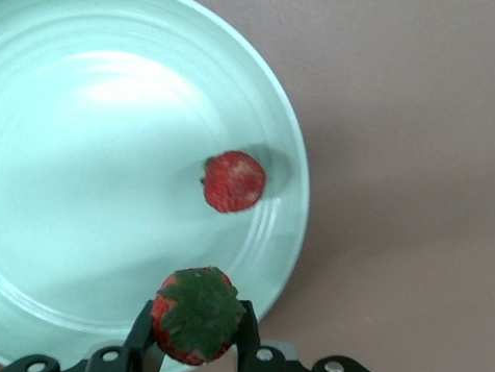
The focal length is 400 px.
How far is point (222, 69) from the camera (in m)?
0.195
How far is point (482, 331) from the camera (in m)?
0.237
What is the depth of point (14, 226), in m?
0.210
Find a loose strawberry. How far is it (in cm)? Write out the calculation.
Location: (235, 182)
Opposite edges: (202, 181), (265, 181)
Span in pixels = 265 − 202 = 63 px
Actual span ≈ 3.0 cm
Distance from the camera = focal length × actual span ÷ span in pixels = 400 × 3.0 ÷ 63 = 19.0 cm
